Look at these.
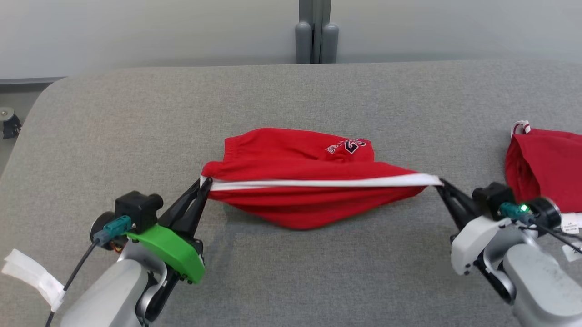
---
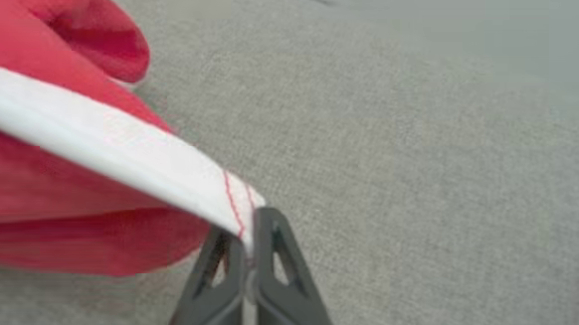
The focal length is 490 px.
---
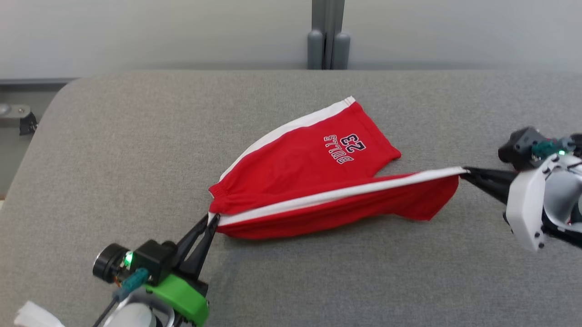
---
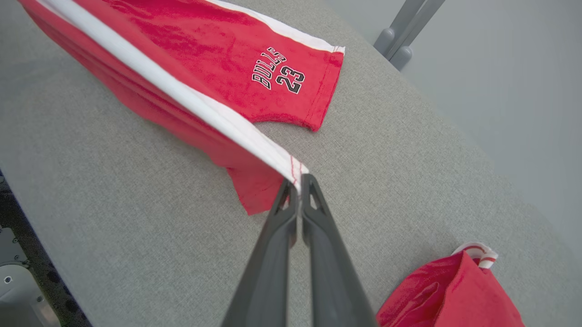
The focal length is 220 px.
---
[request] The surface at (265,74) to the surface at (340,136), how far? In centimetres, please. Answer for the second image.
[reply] They're about 5.8 cm apart.
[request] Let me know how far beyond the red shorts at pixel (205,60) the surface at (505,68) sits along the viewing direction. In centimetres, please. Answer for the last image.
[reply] 18.1 cm, approximately.
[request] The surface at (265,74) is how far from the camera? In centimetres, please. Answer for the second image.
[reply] The depth is 27.1 cm.
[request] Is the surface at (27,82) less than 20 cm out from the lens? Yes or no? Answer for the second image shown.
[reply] yes
